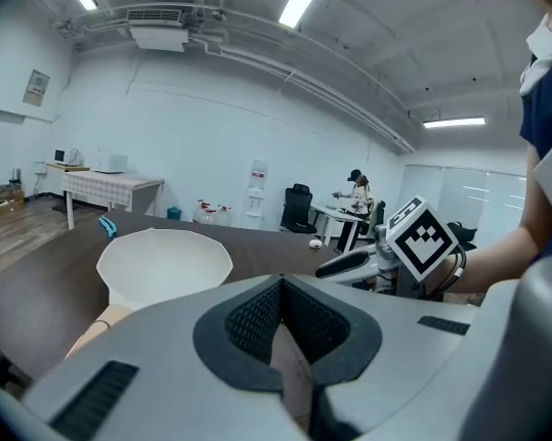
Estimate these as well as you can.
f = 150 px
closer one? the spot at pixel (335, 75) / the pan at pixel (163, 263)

The pan at pixel (163, 263)

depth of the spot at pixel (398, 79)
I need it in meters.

2.07 m

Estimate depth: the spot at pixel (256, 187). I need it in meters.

2.65 m

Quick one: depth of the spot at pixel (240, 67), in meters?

2.00 m

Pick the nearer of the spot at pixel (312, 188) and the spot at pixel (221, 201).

The spot at pixel (221, 201)

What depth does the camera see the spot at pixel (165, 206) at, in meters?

2.28 m

